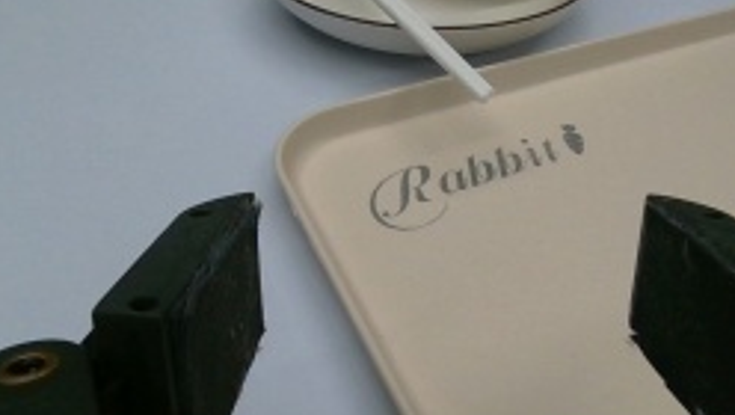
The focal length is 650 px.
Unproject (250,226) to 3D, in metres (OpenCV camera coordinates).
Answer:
(-0.018, 0.003, 0.100)

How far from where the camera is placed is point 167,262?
0.277 feet

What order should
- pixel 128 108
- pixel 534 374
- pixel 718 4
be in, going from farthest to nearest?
pixel 718 4
pixel 128 108
pixel 534 374

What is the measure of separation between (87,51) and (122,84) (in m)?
0.039

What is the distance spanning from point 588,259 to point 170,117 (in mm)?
187

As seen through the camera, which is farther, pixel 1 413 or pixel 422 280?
pixel 422 280

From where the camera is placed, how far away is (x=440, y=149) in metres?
0.269

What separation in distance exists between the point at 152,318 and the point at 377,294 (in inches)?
5.75

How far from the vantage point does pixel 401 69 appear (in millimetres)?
319

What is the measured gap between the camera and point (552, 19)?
302 millimetres

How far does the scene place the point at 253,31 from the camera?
34.7cm

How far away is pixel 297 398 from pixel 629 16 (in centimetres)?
28.8

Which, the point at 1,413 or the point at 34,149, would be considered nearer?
the point at 1,413

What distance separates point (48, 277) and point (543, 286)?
16.9 centimetres

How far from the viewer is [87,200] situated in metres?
0.252

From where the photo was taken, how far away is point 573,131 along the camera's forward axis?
0.278 meters

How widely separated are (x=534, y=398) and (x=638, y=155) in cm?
13.0

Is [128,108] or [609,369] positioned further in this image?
[128,108]

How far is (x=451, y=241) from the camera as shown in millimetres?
232

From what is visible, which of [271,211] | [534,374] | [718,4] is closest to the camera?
[534,374]

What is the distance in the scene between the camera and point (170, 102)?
300mm

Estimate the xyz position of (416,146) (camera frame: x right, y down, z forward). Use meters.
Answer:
(0.021, -0.025, 0.270)

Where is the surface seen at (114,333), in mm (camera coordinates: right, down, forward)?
(-28, 14, 73)
